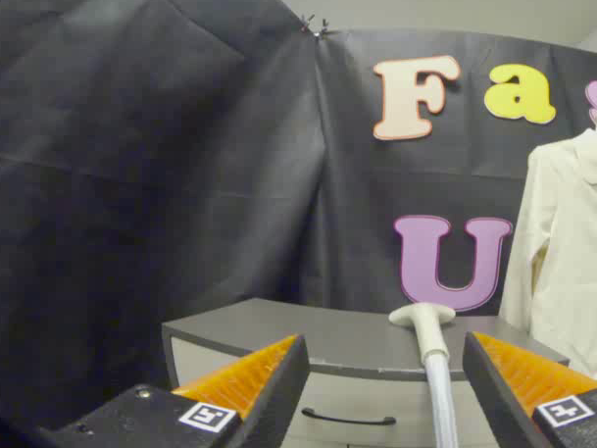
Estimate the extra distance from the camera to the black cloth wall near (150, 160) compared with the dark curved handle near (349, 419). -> I'd say 240 mm.
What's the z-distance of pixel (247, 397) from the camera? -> Depth: 107 mm.
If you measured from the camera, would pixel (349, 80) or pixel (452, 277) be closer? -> Pixel (452, 277), by the look of it.
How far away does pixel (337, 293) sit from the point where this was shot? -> Somewhere near 845 mm.
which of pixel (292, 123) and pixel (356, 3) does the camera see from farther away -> pixel (356, 3)
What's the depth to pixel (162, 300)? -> Around 572 mm.
